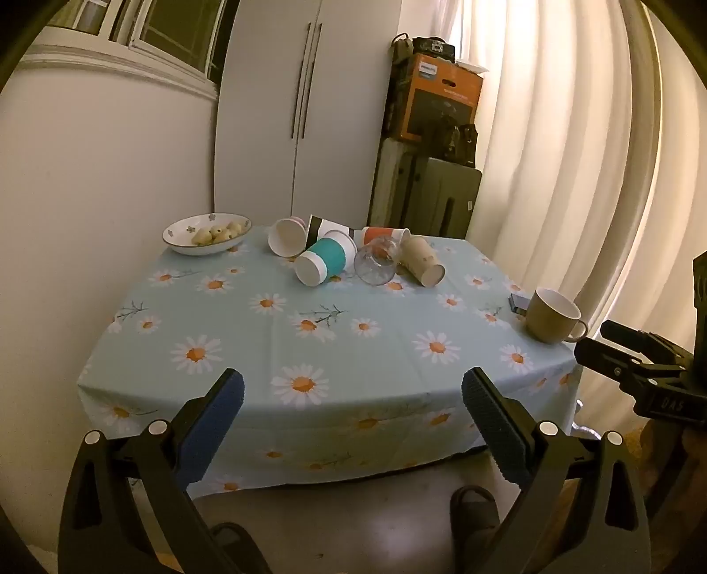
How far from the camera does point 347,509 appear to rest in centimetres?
46.8

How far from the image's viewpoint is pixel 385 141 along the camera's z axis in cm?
148.3

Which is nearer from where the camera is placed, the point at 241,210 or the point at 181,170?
the point at 181,170

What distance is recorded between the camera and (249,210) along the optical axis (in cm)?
158.4

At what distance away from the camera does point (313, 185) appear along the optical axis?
62.36 inches

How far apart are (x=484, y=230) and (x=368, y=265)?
1.061 metres

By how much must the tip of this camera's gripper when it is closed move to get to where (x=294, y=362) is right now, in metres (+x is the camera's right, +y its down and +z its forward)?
(-0.068, 0.041, 0.168)

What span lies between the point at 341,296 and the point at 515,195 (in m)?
1.093

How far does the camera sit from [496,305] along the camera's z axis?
1.551 feet

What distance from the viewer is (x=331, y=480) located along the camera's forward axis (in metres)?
0.379

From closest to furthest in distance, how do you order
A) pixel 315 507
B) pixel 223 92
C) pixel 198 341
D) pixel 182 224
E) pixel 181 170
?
pixel 198 341 → pixel 315 507 → pixel 182 224 → pixel 181 170 → pixel 223 92

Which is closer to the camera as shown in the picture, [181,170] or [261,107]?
[181,170]

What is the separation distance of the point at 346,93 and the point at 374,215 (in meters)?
0.824

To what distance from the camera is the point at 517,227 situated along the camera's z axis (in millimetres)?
1066

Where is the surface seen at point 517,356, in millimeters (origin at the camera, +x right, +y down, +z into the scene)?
(245, 91, 354)

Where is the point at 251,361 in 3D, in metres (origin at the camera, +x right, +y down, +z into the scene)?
(-0.117, 0.075, 0.286)

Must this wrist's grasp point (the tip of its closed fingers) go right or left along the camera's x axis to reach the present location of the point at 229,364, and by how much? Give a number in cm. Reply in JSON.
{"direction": "left", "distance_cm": 14.0}

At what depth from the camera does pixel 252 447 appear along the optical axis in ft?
0.888

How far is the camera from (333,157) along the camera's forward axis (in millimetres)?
1512

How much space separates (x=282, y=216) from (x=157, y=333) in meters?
1.489

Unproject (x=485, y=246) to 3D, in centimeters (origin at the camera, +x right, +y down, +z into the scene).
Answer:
(68.1, -25.6, 129.7)

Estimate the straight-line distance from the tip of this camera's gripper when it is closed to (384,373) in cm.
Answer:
18.5

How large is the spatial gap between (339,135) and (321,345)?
4.962 ft

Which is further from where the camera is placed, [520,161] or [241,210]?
[241,210]

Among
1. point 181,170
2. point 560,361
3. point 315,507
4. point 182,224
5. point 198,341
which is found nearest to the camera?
point 198,341

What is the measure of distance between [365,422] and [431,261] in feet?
0.992

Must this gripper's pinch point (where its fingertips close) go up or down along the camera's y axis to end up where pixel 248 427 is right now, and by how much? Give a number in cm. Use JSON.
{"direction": "down", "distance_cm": 10.3}
